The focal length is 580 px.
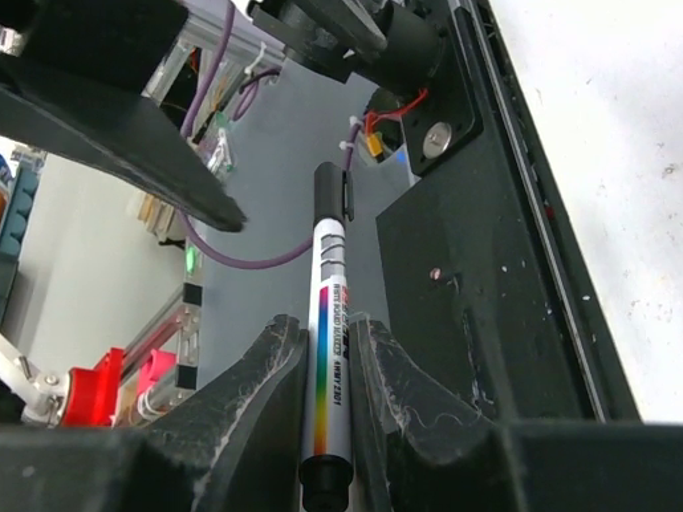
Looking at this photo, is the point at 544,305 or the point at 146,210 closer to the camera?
the point at 544,305

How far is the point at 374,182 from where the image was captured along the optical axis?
0.51 m

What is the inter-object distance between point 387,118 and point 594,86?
0.633ft

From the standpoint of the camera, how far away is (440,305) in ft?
1.31

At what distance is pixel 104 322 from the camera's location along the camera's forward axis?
2481 millimetres

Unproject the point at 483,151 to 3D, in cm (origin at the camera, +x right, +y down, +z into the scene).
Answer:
(10.0, -7.3, 40.7)

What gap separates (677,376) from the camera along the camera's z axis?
0.857 feet

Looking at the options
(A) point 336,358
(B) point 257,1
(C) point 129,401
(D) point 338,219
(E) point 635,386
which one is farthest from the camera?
(C) point 129,401

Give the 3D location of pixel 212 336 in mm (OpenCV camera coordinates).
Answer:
(-163, 102, 730)

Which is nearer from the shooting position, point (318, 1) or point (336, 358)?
point (336, 358)

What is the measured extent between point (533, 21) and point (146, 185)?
33.1 cm

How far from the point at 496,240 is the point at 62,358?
2342 millimetres

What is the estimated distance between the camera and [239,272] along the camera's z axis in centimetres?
71.4

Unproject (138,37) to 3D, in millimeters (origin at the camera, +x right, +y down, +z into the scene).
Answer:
(-72, -78, 203)

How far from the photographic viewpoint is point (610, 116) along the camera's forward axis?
329mm

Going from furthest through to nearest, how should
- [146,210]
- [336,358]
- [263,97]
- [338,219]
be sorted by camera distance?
[146,210] → [263,97] → [338,219] → [336,358]

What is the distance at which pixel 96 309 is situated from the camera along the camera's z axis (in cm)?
248.9

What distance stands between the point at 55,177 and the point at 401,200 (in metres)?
2.69

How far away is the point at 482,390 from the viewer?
0.35 m

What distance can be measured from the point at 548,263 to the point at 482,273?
0.161 feet

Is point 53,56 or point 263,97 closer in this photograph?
point 53,56

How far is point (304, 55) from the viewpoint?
410 millimetres

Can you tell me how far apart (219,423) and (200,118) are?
106.7 cm
